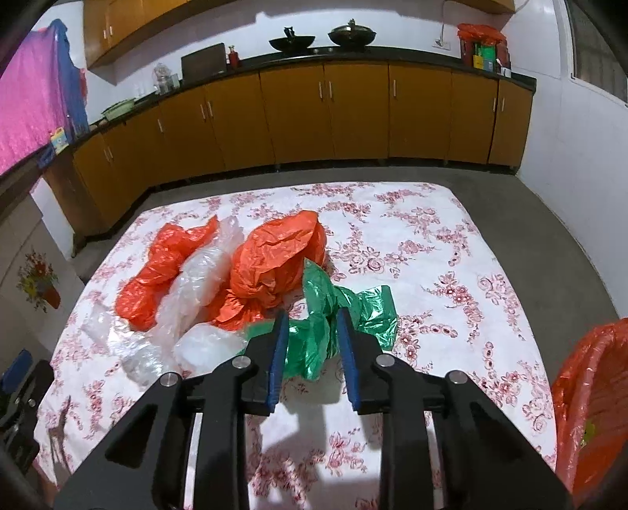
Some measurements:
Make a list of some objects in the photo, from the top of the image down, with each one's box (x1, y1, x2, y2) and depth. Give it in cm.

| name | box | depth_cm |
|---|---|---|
| red bottle | [228, 46, 240, 69] | 134.5 |
| red plastic bag | [206, 211, 327, 330] | 17.6 |
| red plastic bag | [115, 216, 218, 331] | 18.2 |
| clear plastic bag | [147, 216, 244, 350] | 16.9 |
| clear plastic bag | [82, 302, 181, 388] | 12.3 |
| clear plastic bag | [174, 323, 246, 376] | 12.2 |

